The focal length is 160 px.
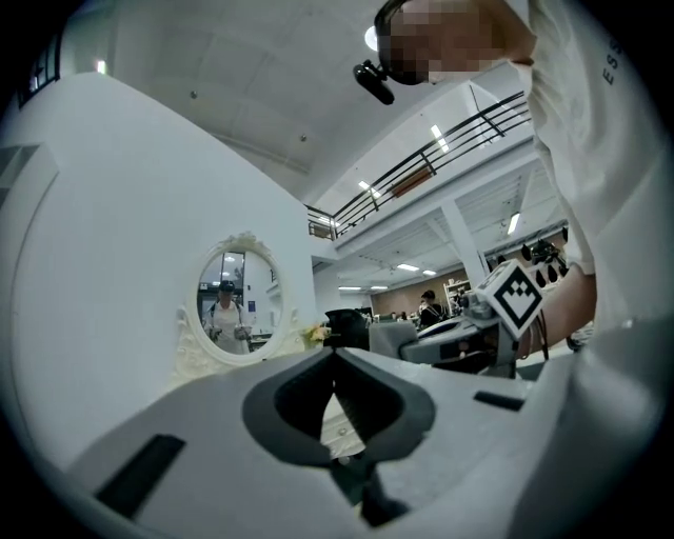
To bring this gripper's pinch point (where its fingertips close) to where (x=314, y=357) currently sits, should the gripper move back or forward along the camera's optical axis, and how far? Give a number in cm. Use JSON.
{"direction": "back", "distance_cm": 2.0}

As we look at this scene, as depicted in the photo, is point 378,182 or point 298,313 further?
point 378,182

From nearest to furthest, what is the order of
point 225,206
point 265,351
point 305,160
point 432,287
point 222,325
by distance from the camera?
point 222,325
point 265,351
point 225,206
point 305,160
point 432,287

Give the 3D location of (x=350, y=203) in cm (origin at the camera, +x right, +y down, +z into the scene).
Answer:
(33.7, -162.2, 370.1)

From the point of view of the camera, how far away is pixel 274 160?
424.6cm

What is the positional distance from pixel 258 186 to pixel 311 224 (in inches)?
103.43

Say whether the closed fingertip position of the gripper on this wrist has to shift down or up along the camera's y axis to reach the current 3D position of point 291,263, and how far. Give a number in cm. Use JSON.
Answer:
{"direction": "up", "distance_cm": 9.5}

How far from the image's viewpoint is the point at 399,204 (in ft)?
8.311

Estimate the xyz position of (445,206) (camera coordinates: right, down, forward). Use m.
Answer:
(1.637, -0.944, 2.005)

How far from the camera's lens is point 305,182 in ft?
16.289

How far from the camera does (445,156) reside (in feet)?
7.372

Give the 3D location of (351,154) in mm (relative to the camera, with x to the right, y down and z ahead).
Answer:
(391, -3062, 3639)

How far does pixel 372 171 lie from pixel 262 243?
4616 millimetres

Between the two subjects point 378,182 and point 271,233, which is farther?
point 378,182

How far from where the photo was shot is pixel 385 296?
5356mm

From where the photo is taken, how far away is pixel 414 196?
7.624 ft

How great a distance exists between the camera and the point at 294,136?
3590mm

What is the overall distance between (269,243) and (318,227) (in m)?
2.931

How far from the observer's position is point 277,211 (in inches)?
43.69

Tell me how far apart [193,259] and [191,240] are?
0.354 ft

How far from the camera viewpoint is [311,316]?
1003mm

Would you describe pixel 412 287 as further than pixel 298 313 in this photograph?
Yes

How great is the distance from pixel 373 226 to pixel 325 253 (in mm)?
1154

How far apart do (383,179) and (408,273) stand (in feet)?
11.036

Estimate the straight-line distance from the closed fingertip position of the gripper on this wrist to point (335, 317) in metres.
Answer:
1.000

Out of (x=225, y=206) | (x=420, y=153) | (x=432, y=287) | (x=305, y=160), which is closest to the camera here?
(x=225, y=206)

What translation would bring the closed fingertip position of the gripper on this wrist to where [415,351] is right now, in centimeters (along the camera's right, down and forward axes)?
(9.2, 4.9, 6.5)
